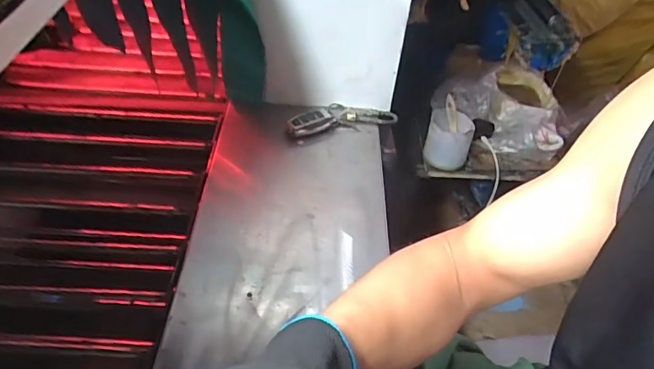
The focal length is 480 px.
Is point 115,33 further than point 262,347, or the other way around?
point 115,33

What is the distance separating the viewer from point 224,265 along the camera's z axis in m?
0.527

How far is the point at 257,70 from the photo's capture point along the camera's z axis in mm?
727

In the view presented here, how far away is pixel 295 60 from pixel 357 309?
0.493 metres

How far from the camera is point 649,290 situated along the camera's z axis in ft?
0.844

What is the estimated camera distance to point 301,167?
66.7 centimetres

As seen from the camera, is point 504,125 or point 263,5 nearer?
point 263,5

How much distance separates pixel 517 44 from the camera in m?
1.071

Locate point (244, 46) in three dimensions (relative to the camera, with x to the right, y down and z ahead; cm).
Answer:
(-11.9, -19.9, 69.3)

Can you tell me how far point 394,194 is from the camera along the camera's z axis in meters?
1.412

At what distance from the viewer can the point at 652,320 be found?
10.00 inches

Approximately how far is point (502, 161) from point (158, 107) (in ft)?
2.303

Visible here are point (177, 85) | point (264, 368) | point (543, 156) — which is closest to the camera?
point (264, 368)

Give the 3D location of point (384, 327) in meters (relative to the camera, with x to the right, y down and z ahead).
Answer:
(0.040, 0.100, 0.333)

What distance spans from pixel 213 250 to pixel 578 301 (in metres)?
0.364

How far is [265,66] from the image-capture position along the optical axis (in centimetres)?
72.8

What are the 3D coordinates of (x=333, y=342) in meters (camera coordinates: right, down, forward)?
(0.004, 0.094, 0.284)

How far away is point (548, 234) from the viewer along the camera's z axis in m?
0.331

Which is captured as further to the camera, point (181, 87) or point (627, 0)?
point (627, 0)

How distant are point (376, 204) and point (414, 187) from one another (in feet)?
2.550

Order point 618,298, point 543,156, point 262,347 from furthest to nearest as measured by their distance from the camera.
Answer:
1. point 543,156
2. point 262,347
3. point 618,298

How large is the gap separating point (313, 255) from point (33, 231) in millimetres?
518

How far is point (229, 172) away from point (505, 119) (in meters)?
0.698
